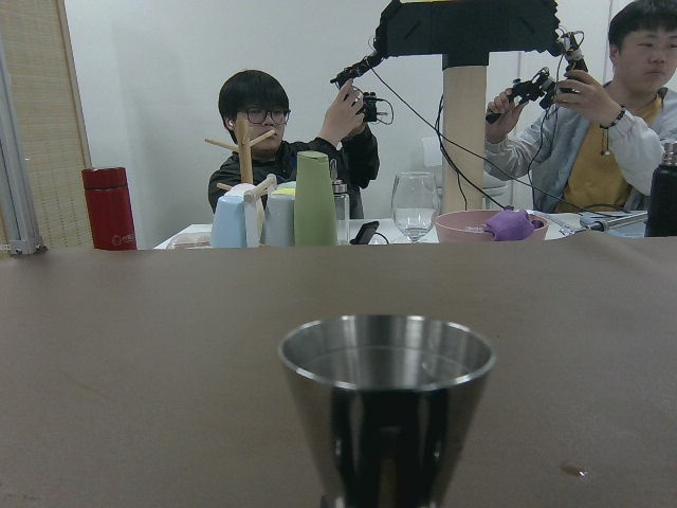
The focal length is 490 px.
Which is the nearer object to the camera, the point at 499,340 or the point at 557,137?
the point at 499,340

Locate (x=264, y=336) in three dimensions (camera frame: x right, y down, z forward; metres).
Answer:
(-0.066, 0.071, 0.440)

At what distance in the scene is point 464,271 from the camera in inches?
23.25

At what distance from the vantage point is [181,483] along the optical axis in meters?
0.265

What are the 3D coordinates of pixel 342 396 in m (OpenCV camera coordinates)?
(0.001, 0.047, 0.167)

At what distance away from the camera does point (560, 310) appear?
18.42 inches

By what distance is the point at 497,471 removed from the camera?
264 mm

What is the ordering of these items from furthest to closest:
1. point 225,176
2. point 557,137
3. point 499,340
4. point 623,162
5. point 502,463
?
point 557,137 → point 225,176 → point 623,162 → point 499,340 → point 502,463

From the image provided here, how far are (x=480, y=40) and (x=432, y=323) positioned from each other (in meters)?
1.147

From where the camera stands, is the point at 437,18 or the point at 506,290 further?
the point at 437,18

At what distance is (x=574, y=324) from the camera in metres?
0.438

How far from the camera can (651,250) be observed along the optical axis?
64.5 cm

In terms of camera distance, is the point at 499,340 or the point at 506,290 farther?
the point at 506,290

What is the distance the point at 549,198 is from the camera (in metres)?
1.667

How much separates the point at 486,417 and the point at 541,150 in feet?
5.114

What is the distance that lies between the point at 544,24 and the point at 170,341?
1.165m

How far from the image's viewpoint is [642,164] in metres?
1.250

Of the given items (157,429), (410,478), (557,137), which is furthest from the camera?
(557,137)

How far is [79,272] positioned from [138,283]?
0.111m

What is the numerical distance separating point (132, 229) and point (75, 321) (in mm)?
340

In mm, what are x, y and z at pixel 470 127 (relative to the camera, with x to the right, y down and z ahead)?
(333, -329, 1251)

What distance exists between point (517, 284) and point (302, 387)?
414mm

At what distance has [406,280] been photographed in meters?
0.570
